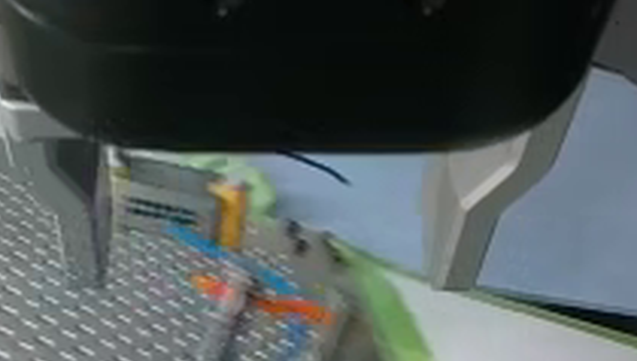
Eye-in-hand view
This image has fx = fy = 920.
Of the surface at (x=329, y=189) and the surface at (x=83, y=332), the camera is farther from the surface at (x=329, y=189).
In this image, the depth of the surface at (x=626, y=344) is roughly 785 millimeters.
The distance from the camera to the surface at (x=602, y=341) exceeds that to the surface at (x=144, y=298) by 253 millimeters.
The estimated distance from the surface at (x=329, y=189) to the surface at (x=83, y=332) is 388 millimeters.
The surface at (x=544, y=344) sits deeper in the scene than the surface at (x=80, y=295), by 221 millimeters.
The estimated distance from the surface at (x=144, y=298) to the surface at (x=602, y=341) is 415 millimeters.
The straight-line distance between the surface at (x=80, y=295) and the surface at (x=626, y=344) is 485 millimeters.
